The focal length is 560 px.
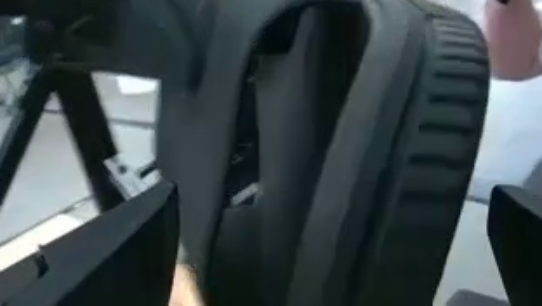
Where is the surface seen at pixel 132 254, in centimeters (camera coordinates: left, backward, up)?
(2.0, -8.3, -1.5)

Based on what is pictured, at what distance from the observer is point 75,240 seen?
80 millimetres

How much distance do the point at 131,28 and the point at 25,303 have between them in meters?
0.13

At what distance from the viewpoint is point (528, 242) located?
9.2 cm

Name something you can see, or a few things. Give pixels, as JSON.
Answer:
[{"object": "held slide", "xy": [330, 155]}]

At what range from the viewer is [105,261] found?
0.245 ft

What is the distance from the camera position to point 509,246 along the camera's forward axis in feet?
0.32

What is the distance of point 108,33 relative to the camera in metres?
0.19

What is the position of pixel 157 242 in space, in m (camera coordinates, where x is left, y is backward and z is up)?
(0.018, -0.093, -0.014)

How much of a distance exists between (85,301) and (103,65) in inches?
5.53

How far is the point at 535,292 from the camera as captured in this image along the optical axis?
0.09 meters

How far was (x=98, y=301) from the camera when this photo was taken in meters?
0.07

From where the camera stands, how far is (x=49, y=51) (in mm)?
197
